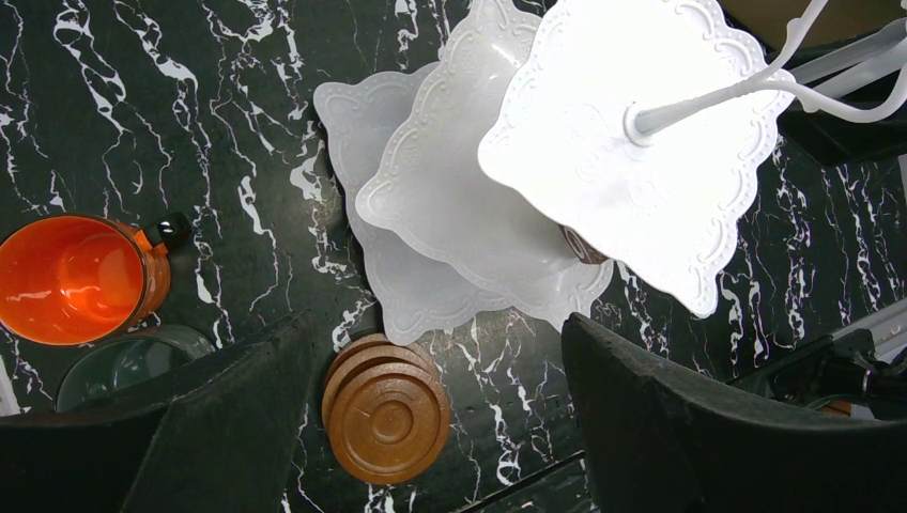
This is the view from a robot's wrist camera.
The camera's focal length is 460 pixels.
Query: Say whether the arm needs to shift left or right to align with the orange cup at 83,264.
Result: Hmm, left.
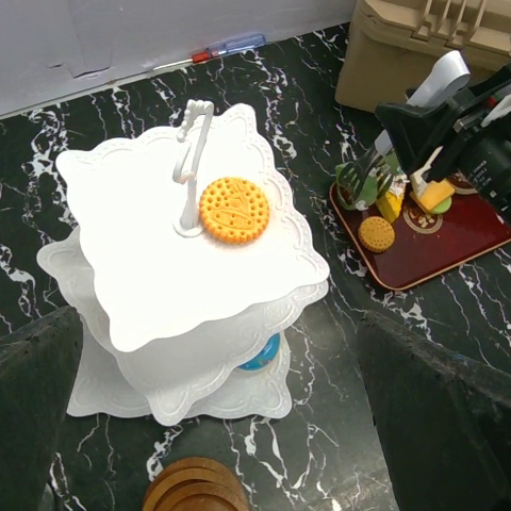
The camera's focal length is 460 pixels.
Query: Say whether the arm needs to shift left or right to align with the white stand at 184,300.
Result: Hmm, left.
